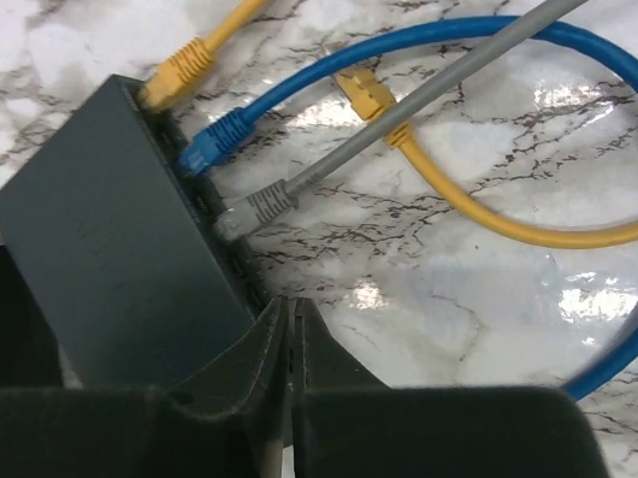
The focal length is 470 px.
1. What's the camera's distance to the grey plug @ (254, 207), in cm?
Around 17.6 cm.
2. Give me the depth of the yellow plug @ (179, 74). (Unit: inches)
It's roughly 7.1 in from the lens.
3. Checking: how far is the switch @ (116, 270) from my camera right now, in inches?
Its depth is about 7.6 in.
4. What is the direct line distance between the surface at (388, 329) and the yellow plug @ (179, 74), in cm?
The distance is about 12.9 cm.
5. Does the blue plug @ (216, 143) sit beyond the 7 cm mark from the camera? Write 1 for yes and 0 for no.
1
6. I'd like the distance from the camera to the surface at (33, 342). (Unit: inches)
9.5 in from the camera.
